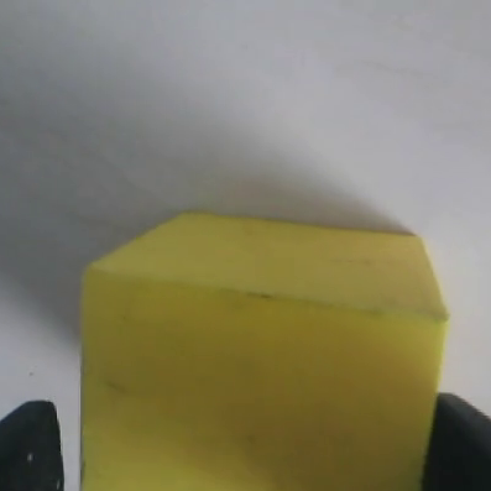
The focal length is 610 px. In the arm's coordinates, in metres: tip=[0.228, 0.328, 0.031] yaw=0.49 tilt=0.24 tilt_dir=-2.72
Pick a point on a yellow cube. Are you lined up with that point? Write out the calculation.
Yellow cube: at (264, 353)
Where the gripper would land: (240, 443)
Error right in the image ≈ 0.006 m
Error up in the image ≈ 0.028 m
Image right, in the arm's axes = (cos(yaw), sin(yaw)) = (cos(0.49), sin(0.49)) = (0.882, 0.471)
Image up, in the arm's axes = (-sin(yaw), cos(yaw)) = (-0.471, 0.882)
Move = error right × image right + error up × image up = 0.006 × (0.882, 0.471) + 0.028 × (-0.471, 0.882) = (-0.008, 0.028) m
Target = tip + move = (0.228, 0.328) + (-0.008, 0.028) = (0.220, 0.356) m
Distance to move = √((-0.008)² + 0.028²) = 0.029 m
Lined up (within 0.02 m)? 0.029 ≥ 0.02, so no
